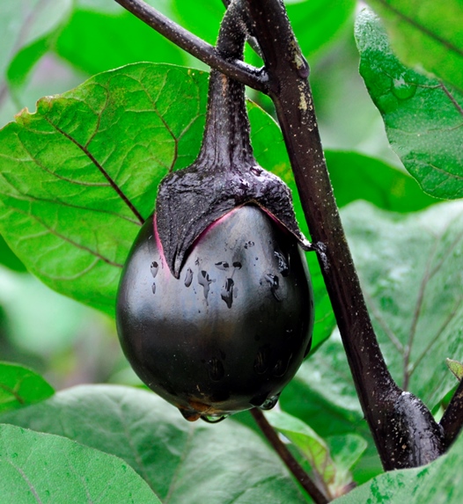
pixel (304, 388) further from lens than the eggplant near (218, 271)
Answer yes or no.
yes
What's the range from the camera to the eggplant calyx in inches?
18.1 inches
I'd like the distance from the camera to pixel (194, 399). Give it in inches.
18.3 inches
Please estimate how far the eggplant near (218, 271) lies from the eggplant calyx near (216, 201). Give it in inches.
1.2 inches
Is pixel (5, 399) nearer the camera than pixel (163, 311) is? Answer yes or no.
no
